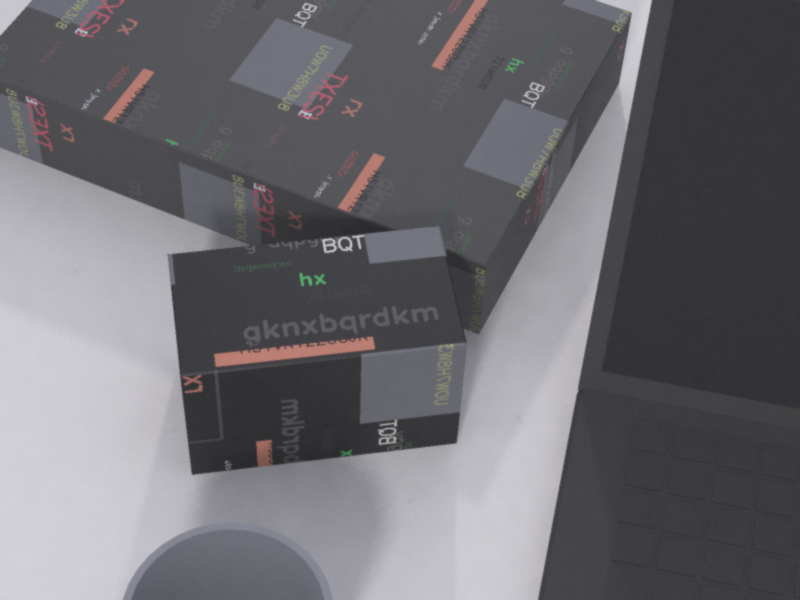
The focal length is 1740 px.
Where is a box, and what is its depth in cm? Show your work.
Pixel: (317, 349)
Endpoints: (179, 364), (463, 333)
Apparent size = √((463 − 179)² + (364 − 333)²) = 286 px
True size ≈ 11.7 cm
Depth = focal length × true size / apparent size = 1740 × 11.7 / 286 = 71.2 cm
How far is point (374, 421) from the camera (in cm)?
74.9
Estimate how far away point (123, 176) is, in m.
0.845
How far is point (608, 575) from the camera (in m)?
0.723
